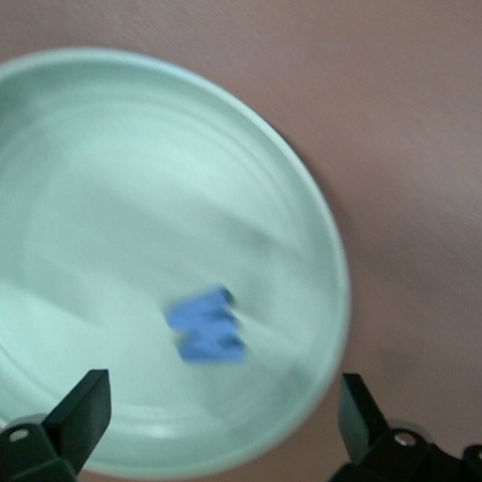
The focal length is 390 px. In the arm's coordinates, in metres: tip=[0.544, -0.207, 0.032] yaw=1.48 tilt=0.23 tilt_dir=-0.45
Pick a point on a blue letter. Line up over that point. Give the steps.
Blue letter: pixel (207, 326)
Going straight down, the gripper lands at: (234, 352)
Error right in the picture ~ -0.012 m
Error up in the picture ~ 0.015 m
Picture right, in the arm's axes = (cos(yaw), sin(yaw)) = (cos(1.48), sin(1.48)) = (0.091, 0.996)
Picture up, in the arm's axes = (-sin(yaw), cos(yaw)) = (-0.996, 0.091)
Move = error right * picture right + error up * picture up = -0.012 * (0.091, 0.996) + 0.015 * (-0.996, 0.091) = (-0.016, -0.011) m
Target = tip + move = (0.544, -0.207) + (-0.016, -0.011) = (0.528, -0.218) m
Distance to move = sqrt((-0.016)**2 + (-0.011)**2) = 0.019 m
Lined up before the move (within 0.02 m)? 0.019 < 0.02, so yes
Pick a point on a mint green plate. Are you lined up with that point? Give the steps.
Mint green plate: pixel (46, 182)
Going straight down, the gripper lands at: (234, 352)
Error right in the picture ~ -0.085 m
Error up in the picture ~ 0.085 m
Picture right, in the arm's axes = (cos(yaw), sin(yaw)) = (cos(1.48), sin(1.48)) = (0.091, 0.996)
Picture up, in the arm's axes = (-sin(yaw), cos(yaw)) = (-0.996, 0.091)
Move = error right * picture right + error up * picture up = -0.085 * (0.091, 0.996) + 0.085 * (-0.996, 0.091) = (-0.092, -0.077) m
Target = tip + move = (0.544, -0.207) + (-0.092, -0.077) = (0.452, -0.284) m
Distance to move = sqrt((-0.092)**2 + (-0.077)**2) = 0.120 m
Lined up (within 0.02 m)? 0.120 >= 0.02, so no
